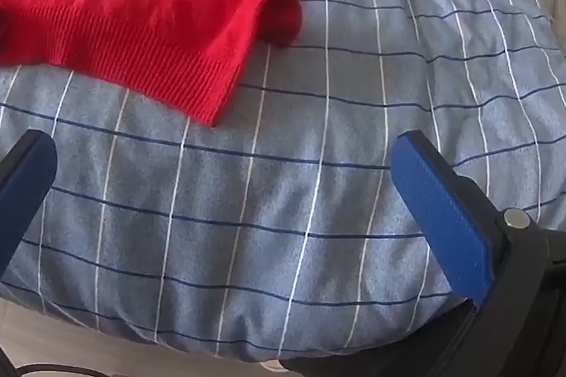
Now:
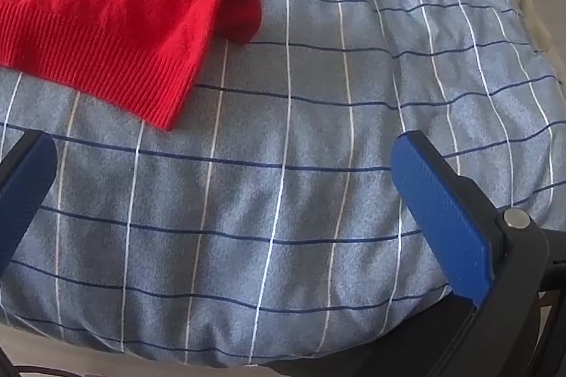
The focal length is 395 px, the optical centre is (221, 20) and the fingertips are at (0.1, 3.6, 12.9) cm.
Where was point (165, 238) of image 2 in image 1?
[206, 228]
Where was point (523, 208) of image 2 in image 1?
[550, 209]
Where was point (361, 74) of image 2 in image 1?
[396, 77]
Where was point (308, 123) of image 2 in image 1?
[345, 122]
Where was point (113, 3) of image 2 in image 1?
[162, 7]
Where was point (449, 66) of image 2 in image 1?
[481, 70]
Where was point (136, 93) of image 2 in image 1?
[182, 91]
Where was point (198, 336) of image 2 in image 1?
[231, 327]
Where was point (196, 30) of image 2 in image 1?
[241, 33]
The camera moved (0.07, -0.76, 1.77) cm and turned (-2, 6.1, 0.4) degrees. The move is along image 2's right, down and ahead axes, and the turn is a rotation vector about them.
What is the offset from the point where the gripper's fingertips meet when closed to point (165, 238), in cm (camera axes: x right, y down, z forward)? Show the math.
Same point in image 1: (206, 228)
Lens distortion: too large to triangulate
Estimated depth ≈ 23.0 cm
Right of the camera ≈ -3.7 cm
Down from the camera ≈ 14.4 cm
Offset = (right, down, depth) - fingertips = (-3.7, 14.4, 23.0) - (0.1, 3.6, 12.9) = (-3.8, 10.8, 10.1) cm
If I closed now, would that point be between the fingertips? no
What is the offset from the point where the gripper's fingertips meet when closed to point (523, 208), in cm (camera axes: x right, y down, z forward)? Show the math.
Same point in image 1: (550, 209)
Lens distortion: too large to triangulate
Estimated depth ≈ 20.5 cm
Right of the camera ≈ 22.7 cm
Down from the camera ≈ 14.1 cm
Offset = (right, down, depth) - fingertips = (22.7, 14.1, 20.5) - (0.1, 3.6, 12.9) = (22.6, 10.5, 7.6) cm
If I closed now, would that point be between the fingertips? no
